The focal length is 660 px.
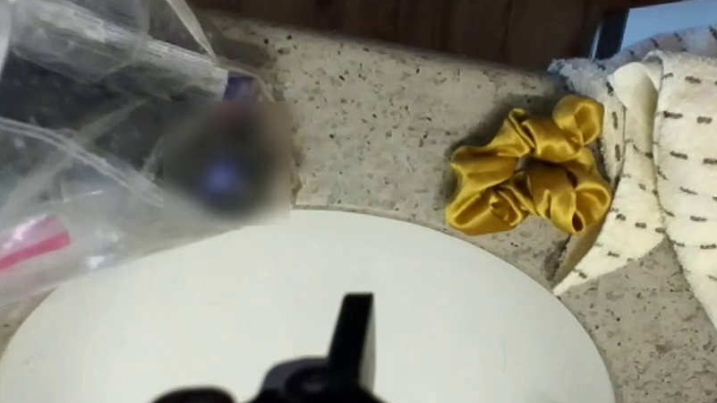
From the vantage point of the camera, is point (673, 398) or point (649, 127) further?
point (673, 398)

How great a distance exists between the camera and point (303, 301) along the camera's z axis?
1.357 feet

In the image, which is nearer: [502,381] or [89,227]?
[89,227]

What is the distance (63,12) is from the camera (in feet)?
1.087

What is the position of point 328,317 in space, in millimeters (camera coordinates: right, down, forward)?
(-19, 74, 420)

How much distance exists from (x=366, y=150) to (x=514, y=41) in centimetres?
93.1

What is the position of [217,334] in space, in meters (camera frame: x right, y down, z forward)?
(-0.088, 0.084, 0.418)

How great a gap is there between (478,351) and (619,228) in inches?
5.07

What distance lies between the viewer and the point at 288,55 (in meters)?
0.370

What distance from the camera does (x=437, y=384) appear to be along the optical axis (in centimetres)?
44.6

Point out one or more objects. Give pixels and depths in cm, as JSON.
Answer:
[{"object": "sink", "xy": [224, 313], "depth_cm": 41.3}]

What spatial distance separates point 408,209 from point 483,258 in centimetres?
5.9

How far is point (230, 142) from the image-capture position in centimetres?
33.0

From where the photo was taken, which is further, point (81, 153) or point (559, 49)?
point (559, 49)

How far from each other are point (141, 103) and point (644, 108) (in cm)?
27.0

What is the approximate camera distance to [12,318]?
0.397 meters

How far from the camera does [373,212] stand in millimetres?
391

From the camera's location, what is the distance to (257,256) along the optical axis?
1.310 ft
